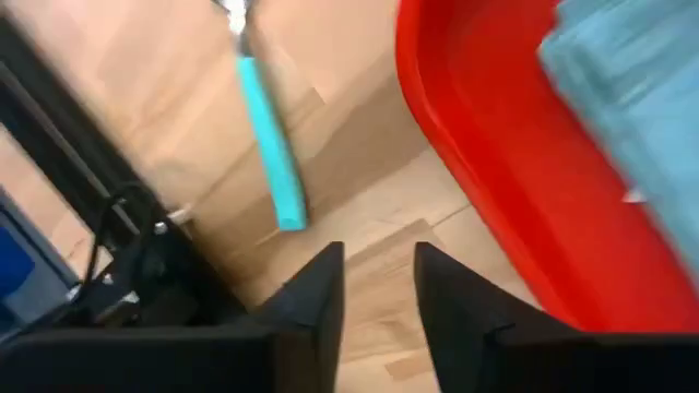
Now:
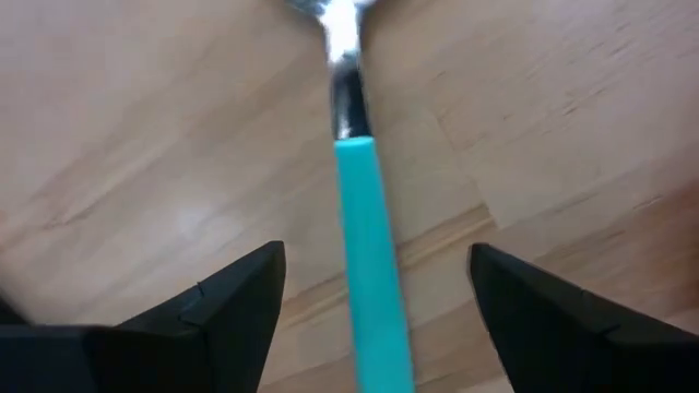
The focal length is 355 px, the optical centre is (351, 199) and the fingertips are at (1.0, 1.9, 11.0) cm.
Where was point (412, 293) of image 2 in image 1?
[296, 144]
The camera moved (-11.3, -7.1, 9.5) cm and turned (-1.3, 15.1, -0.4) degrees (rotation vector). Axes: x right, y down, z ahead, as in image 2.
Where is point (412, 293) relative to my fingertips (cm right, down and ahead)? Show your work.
Match in image 1: (296, 144)
Lens distortion: small
Corrected for the turn = (296, 144) rotated by (1.3, -15.1, 0.4) degrees = (194, 130)
Shift in x = 194 − 412 = -218 px
Pixels from centre = 194 − 351 = -157 px
Depth = (focal length × move right − pixels from centre × move ahead) / shift = (355 × (-11.3) − (-157) × 9.5) / (-218) = (-4011.5 − (-1491.5)) / (-218) = -2520 / (-218) = 11.6 cm
Right of the camera = (x − centre x) × depth / focal length = (412 − 351) × 11.6 / 355 = 2.0 cm
Down from the camera = (y − centre y) × depth / focal length = (293 − 199) × 11.6 / 355 = 3.1 cm
From the fingertips = (right, down, depth) − fingertips = (2.0, 3.1, 11.6) − (1.0, 1.9, 11.0) = (1.0, 1.2, 0.6) cm
Between the fingers? maybe
